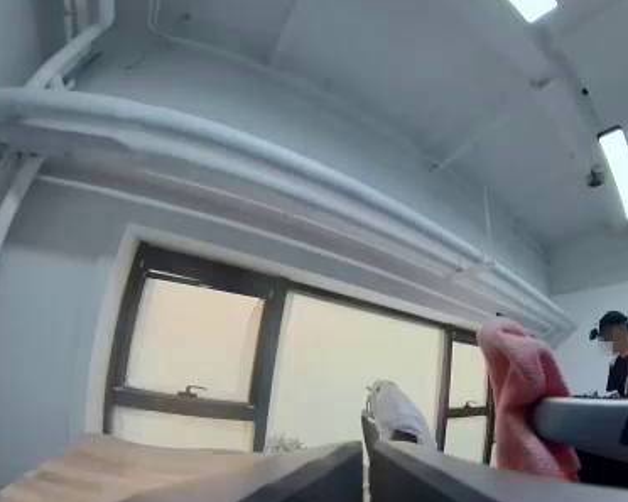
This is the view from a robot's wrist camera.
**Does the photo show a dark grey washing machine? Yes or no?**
No

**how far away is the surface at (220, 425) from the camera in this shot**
130 centimeters

